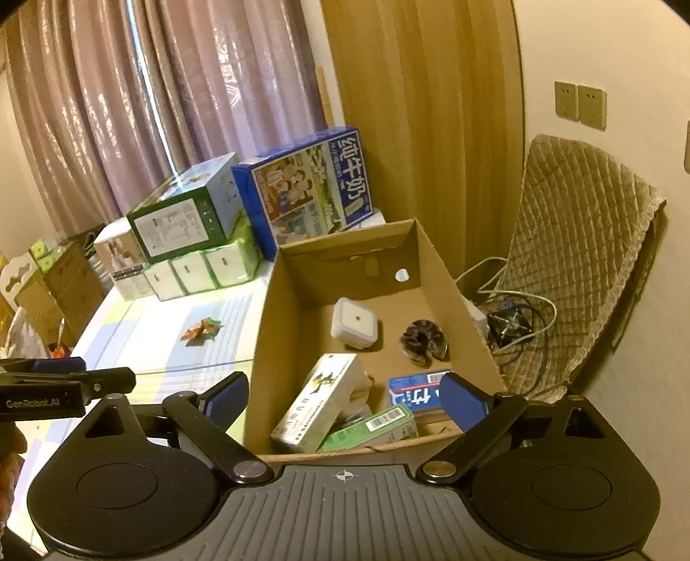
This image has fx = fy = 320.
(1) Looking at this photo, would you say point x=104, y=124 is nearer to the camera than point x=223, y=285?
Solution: No
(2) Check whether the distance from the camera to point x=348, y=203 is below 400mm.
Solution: No
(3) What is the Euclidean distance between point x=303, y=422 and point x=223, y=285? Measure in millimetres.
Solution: 453mm
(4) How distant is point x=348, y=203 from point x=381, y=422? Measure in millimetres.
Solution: 543mm
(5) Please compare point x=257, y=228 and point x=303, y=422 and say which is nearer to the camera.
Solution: Point x=303, y=422
